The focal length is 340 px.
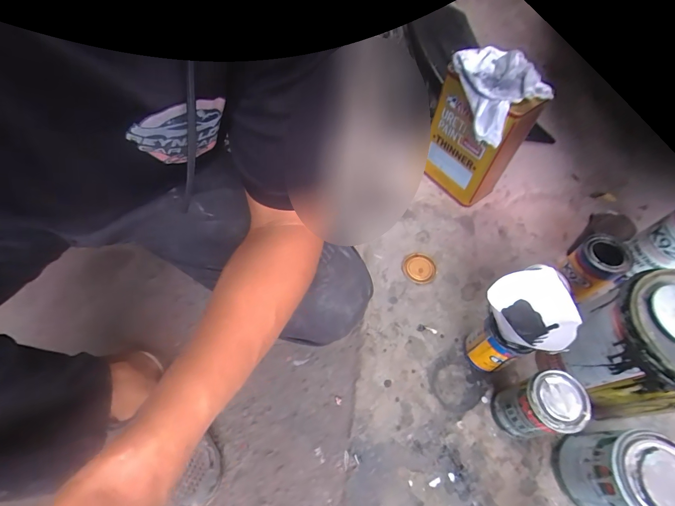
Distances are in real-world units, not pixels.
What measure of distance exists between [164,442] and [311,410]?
0.396 meters

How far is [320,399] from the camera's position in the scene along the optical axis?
1.838 feet

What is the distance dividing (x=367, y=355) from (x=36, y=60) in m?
0.538

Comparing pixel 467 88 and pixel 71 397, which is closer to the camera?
pixel 71 397

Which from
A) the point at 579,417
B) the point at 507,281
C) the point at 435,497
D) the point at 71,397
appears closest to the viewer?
the point at 71,397

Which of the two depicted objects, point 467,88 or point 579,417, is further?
point 467,88

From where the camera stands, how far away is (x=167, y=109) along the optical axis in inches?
8.83

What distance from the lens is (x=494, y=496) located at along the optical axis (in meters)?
0.485

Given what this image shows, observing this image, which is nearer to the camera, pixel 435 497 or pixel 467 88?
pixel 435 497

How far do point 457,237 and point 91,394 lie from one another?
2.186ft

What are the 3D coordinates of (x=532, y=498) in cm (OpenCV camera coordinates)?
(27.6, 34.8, 48.4)

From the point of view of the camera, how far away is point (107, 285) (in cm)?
68.1

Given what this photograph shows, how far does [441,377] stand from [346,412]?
167 mm

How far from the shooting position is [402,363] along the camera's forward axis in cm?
58.2

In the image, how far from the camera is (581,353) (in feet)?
1.564

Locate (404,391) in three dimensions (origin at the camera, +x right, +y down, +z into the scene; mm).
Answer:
(109, 226, 557)

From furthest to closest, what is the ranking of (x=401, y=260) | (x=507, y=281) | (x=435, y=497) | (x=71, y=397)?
(x=401, y=260) → (x=507, y=281) → (x=435, y=497) → (x=71, y=397)

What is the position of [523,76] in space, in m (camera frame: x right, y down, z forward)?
(0.303, -0.287, 0.555)

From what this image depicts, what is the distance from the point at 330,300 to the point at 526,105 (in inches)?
18.90

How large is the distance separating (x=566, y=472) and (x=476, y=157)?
0.532m

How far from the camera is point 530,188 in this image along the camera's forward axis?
0.830 meters

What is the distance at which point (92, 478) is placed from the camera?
0.168 metres

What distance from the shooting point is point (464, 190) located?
2.450 feet
